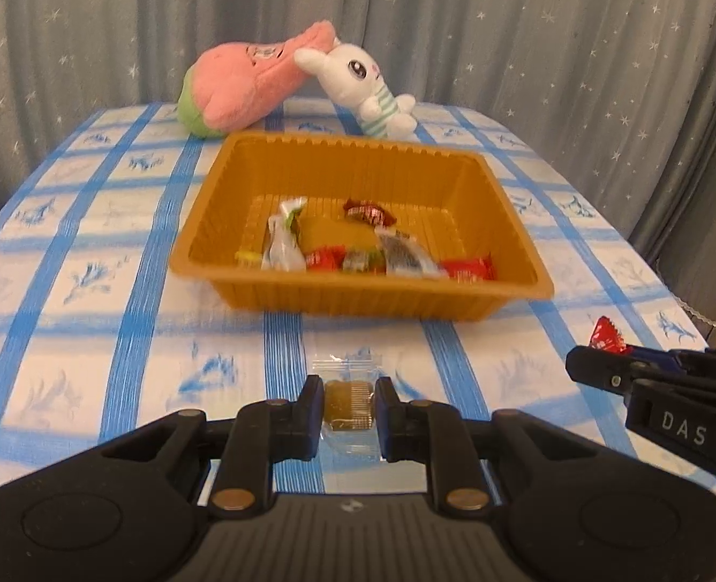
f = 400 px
sensor-to-pink plush @ (245, 83) distance - 45.5 cm
camera depth of the orange tray @ (362, 300) - 28.8 cm
the white rabbit plush @ (362, 86) z distance from camera - 48.1 cm
the surface at (264, 237) z-depth - 36.6 cm
measured depth of the surface at (223, 379) - 25.8 cm
depth reading for the surface at (629, 153) - 94.9 cm
distance from camera to the surface at (642, 24) - 68.8 cm
